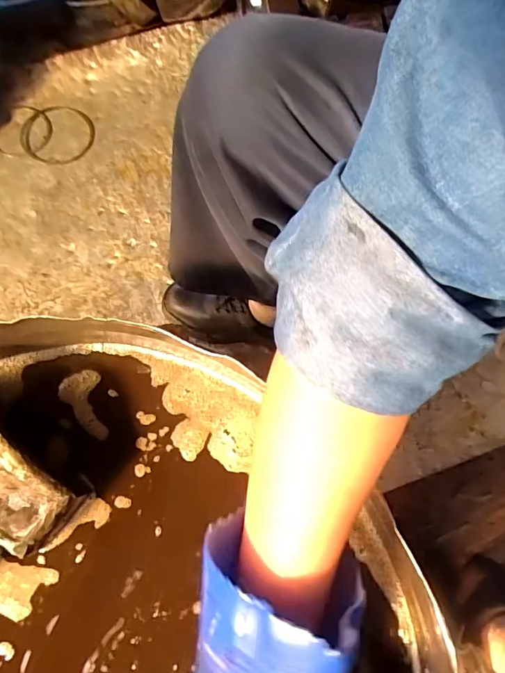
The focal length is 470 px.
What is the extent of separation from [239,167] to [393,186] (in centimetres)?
19.2

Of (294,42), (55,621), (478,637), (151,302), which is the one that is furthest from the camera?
(151,302)

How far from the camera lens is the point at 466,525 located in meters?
0.664

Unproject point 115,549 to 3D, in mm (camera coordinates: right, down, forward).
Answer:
(-115, 179, 392)

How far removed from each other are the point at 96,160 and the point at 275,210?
659mm

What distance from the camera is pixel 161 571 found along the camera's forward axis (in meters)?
0.386

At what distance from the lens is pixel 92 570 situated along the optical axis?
0.387 m

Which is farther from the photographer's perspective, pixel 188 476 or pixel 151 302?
pixel 151 302

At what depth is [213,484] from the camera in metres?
0.408

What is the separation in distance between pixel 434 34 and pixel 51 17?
109.2 cm

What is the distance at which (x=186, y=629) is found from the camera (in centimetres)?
37.2

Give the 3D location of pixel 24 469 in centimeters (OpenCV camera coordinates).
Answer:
(-17.2, 10.1, 35.4)

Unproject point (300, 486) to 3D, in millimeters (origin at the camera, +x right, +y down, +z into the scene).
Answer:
(24, 77, 239)

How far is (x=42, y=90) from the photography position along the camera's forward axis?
934mm

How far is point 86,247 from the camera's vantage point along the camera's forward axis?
82.9cm

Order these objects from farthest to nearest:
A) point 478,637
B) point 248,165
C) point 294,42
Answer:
1. point 478,637
2. point 248,165
3. point 294,42

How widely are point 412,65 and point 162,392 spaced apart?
34.0cm

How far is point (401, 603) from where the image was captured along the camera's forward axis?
37.3 cm

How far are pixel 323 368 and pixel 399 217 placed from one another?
68 mm

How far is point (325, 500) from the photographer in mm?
234

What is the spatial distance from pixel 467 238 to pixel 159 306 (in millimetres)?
653

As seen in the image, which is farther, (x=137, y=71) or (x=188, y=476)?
(x=137, y=71)

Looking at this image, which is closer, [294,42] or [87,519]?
[294,42]
